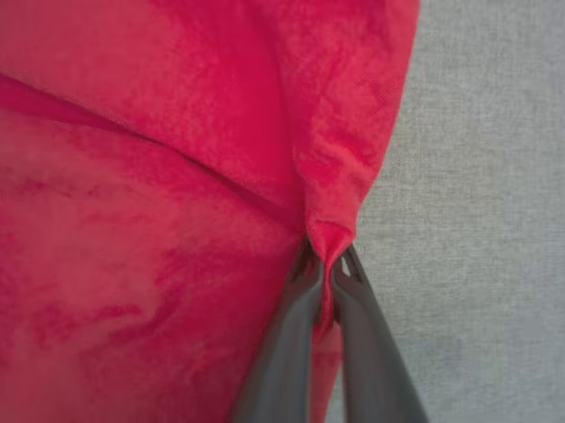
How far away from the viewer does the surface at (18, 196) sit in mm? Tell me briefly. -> Estimated at 104 mm.
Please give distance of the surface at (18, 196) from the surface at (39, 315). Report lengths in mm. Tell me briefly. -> Roughly 42 mm.
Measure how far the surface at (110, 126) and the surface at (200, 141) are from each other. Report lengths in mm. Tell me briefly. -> About 31 mm, straight-line.
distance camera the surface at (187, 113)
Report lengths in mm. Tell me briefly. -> About 104 mm.
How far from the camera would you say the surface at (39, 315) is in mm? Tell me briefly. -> Estimated at 108 mm.
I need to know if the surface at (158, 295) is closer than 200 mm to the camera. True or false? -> True.
